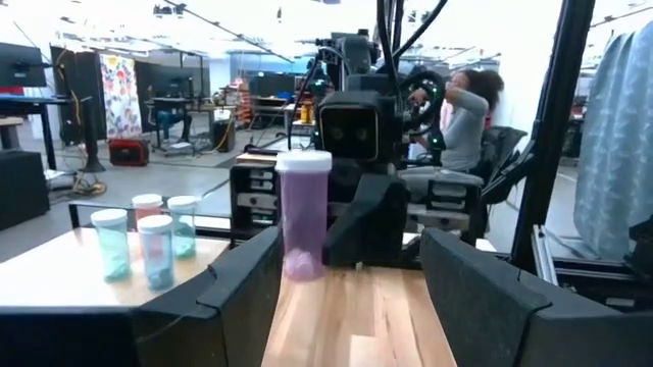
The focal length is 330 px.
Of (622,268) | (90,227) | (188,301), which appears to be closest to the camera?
(188,301)

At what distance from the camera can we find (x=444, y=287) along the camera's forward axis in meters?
0.090

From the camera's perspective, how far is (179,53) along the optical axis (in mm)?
4889

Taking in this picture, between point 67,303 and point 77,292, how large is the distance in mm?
17

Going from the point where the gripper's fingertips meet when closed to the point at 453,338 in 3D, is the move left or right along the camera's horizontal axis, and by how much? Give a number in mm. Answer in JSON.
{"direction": "right", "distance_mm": 22}

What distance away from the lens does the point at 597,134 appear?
8.384 feet

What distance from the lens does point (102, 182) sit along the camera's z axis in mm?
3488

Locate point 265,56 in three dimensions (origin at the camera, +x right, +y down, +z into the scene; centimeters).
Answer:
(-96.0, -198.2, 503.7)

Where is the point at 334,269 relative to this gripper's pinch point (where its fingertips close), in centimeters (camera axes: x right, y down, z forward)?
(0.1, 14.1, 52.5)

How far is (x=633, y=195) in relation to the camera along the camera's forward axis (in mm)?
2240

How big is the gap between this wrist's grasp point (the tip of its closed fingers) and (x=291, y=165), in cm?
5.3

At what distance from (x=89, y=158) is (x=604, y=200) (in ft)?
16.190

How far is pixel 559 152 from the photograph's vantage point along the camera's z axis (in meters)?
0.556

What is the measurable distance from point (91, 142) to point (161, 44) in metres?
1.946

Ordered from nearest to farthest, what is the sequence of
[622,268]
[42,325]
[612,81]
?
[42,325], [622,268], [612,81]

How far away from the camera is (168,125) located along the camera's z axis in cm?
503.2

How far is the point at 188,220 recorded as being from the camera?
33.8 centimetres

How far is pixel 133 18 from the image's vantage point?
4.628 metres

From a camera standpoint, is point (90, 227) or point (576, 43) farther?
point (576, 43)

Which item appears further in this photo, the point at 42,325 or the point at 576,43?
the point at 576,43

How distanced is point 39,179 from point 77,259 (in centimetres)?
322.9

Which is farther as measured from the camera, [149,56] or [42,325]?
[149,56]

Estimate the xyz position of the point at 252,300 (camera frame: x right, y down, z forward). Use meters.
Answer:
(-0.017, 0.026, 0.074)

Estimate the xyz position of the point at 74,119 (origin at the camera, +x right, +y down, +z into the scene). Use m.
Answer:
(-2.763, -0.723, 3.560)

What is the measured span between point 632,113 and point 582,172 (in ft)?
2.141

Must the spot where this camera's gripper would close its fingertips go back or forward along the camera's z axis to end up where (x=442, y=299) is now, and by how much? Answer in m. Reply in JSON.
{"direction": "back", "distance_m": 0.019}

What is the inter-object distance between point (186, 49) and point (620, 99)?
509.5 cm
